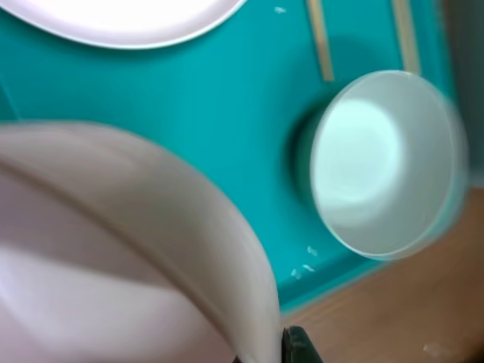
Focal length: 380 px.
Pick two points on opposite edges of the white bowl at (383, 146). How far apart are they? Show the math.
True size ≈ 11.7 cm
Opposite edges: (327, 226), (450, 104)
Size in pixels = √((450 - 327)² + (226 - 104)²) = 173 px
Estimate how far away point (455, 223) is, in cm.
33.8
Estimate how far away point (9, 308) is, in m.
0.12
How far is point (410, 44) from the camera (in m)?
0.29
